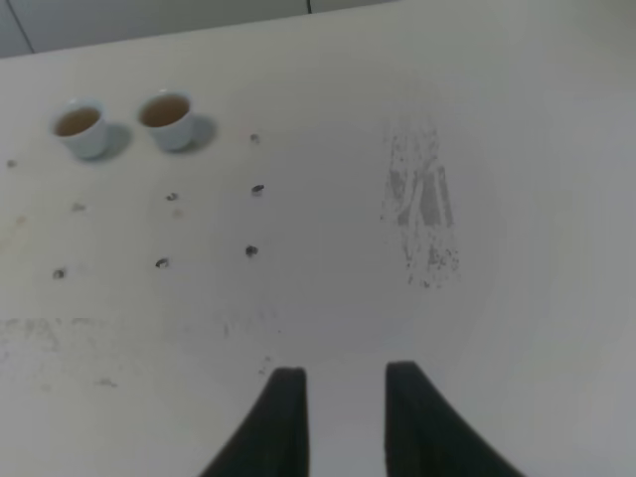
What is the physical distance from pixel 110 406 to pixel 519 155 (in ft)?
1.560

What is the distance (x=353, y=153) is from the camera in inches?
21.44

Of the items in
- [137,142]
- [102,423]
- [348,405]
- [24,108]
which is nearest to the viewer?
[102,423]

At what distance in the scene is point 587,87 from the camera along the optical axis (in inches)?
22.05

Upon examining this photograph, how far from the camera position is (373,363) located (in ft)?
1.345

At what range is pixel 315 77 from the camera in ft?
2.054

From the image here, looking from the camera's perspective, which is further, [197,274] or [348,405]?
[197,274]

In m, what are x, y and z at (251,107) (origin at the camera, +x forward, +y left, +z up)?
(0.606, 0.069, 0.132)

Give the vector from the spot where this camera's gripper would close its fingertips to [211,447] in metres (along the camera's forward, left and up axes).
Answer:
(0.268, 0.072, -0.102)

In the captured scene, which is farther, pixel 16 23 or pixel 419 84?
pixel 16 23

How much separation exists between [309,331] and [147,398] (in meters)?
0.325

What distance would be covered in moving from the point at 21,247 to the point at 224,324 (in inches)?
8.22

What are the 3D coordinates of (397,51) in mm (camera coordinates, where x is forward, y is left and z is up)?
(636, -80, 198)

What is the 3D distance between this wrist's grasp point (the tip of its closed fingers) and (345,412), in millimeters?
282

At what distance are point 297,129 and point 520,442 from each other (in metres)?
0.340

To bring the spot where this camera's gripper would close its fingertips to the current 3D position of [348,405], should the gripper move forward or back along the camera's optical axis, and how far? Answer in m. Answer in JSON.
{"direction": "forward", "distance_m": 0.272}

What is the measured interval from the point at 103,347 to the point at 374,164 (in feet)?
0.873

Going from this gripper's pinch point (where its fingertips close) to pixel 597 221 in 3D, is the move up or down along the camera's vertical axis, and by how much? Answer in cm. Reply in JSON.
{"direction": "up", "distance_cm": 4.4}

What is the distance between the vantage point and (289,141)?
0.567m

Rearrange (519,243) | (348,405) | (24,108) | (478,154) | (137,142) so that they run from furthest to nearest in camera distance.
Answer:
(24,108)
(137,142)
(478,154)
(519,243)
(348,405)

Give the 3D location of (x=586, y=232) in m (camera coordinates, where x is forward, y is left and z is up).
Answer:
(0.457, -0.199, 0.006)

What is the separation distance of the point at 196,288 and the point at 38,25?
518 mm

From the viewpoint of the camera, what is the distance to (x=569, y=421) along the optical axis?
0.103 meters

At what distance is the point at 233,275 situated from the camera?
47.4cm

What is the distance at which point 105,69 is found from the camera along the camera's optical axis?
68.5 cm

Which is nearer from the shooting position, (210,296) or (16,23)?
(210,296)

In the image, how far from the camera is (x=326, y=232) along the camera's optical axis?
1.606ft
